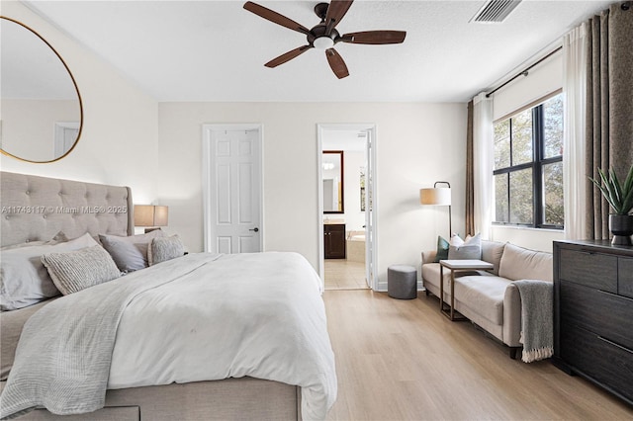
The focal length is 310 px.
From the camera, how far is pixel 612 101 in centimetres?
228

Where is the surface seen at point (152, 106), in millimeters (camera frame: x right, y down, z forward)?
(-2192, -1398, 4188)

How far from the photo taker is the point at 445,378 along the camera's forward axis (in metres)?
2.12

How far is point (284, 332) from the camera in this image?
136cm

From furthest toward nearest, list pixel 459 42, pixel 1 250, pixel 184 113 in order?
1. pixel 184 113
2. pixel 459 42
3. pixel 1 250

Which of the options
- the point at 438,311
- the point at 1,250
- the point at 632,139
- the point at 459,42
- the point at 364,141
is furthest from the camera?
the point at 364,141

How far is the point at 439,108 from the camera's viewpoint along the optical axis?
14.9 ft

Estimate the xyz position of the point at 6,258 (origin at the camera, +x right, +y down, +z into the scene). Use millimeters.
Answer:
(-1600, 248, 1613)

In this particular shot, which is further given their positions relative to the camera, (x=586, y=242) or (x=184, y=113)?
(x=184, y=113)

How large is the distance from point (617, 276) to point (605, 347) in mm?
450

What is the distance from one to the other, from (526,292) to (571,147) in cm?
136

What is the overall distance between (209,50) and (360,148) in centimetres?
482

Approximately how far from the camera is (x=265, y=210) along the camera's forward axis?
174 inches

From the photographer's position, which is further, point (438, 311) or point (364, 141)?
point (364, 141)

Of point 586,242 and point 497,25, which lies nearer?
point 586,242

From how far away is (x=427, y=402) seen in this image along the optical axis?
185 centimetres

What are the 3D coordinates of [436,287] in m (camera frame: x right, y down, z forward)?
(1.45, 0.92, 3.77)

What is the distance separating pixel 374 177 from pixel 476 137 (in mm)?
1454

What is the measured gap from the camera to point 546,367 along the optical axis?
227 cm

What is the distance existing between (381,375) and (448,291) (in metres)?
1.61

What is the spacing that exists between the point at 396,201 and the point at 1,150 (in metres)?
4.05

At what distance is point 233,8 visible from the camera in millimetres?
2352

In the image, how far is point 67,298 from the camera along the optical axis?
1.49 m
